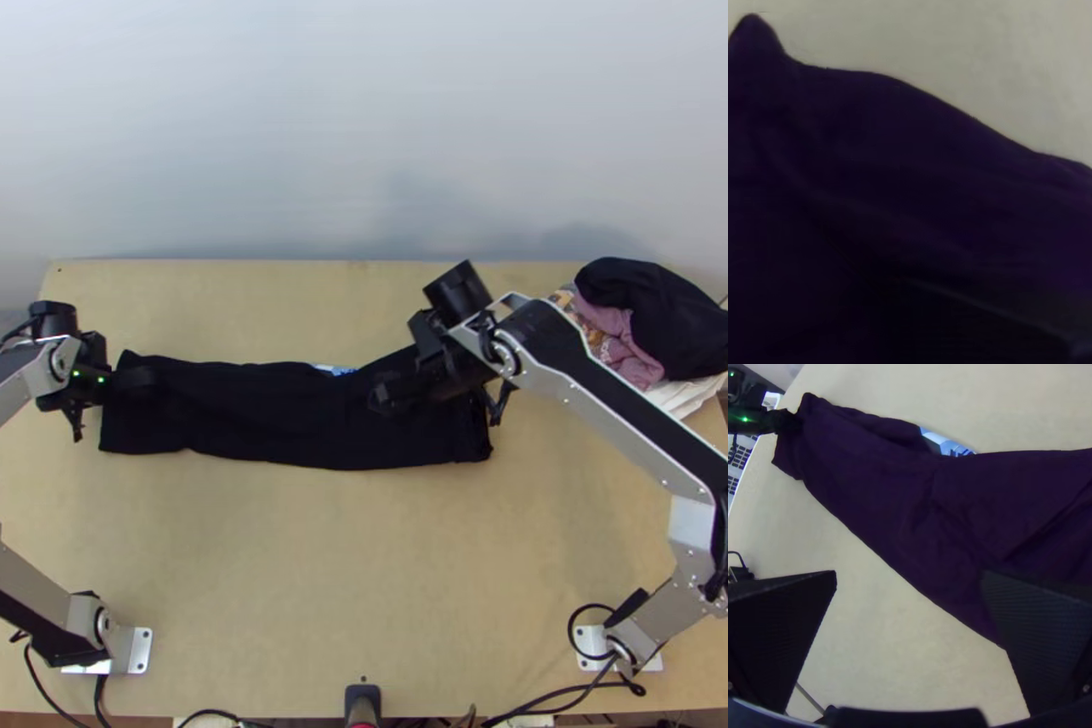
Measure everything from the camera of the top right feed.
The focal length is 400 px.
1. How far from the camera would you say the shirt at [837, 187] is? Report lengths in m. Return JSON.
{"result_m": 0.117}
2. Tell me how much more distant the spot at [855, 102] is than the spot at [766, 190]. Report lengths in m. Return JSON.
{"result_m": 0.021}
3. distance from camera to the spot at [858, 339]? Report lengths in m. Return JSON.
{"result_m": 0.110}
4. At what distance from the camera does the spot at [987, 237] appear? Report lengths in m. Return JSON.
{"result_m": 0.139}
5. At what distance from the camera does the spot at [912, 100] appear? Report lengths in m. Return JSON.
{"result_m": 0.134}
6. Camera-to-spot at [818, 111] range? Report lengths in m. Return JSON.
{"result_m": 0.120}
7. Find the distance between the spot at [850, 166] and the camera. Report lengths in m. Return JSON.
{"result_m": 0.120}
